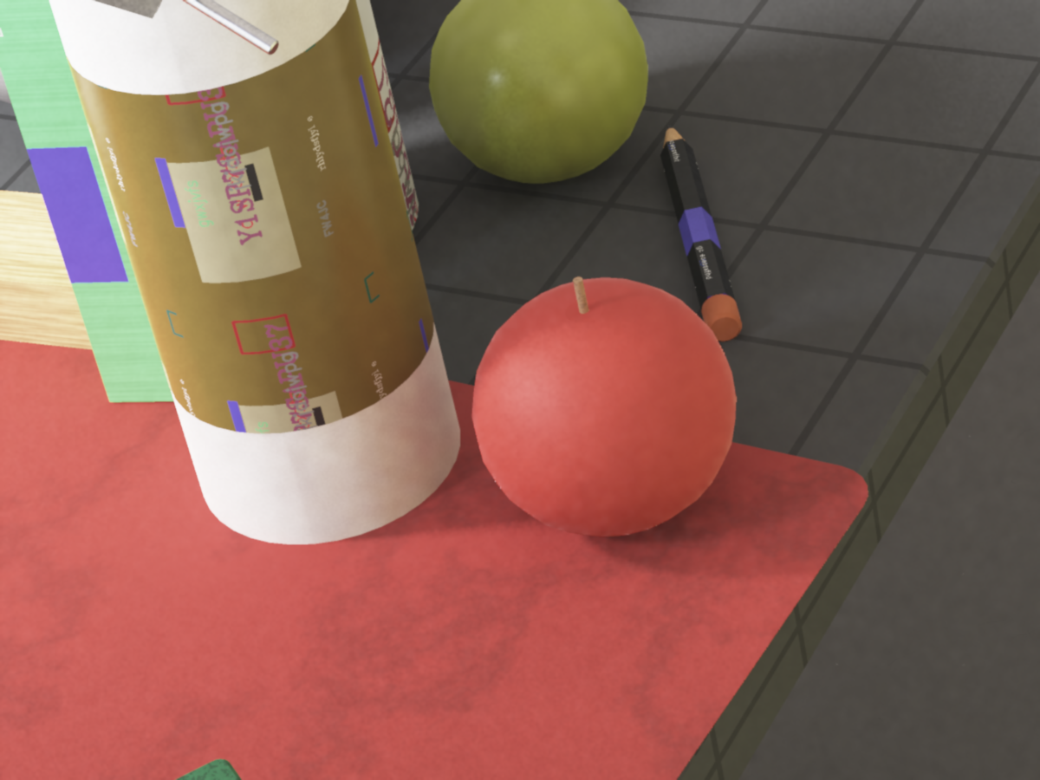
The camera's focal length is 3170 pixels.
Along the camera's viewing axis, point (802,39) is 104.3 cm out.
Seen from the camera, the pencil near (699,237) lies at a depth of 94.8 cm.
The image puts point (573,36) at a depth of 96.3 cm.
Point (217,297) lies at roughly 83.1 cm from the camera.
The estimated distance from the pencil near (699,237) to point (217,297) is 17.8 cm.
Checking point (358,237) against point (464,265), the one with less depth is point (358,237).
